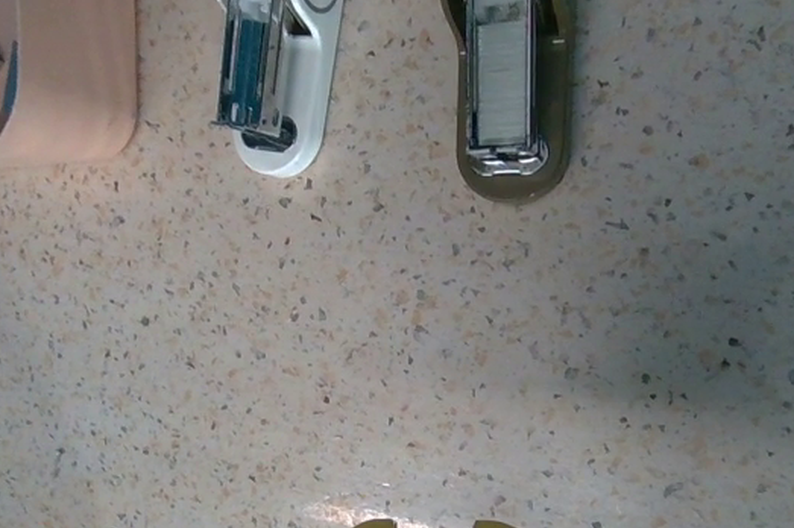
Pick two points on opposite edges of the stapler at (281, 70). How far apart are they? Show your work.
Real size: about 3.0 cm
Edges: (222, 70), (333, 70)
Size in pixels = 333 - 222 = 111 px
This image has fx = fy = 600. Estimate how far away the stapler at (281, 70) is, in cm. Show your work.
Depth = focal length * real size / size in pixels = 600 * 3.0 / 111 = 16.2 cm
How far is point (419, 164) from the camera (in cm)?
16.2
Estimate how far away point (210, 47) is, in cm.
18.6
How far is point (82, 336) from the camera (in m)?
0.219
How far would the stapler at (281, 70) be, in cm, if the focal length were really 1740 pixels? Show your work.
Depth = focal length * real size / size in pixels = 1740 * 3.0 / 111 = 47.0 cm
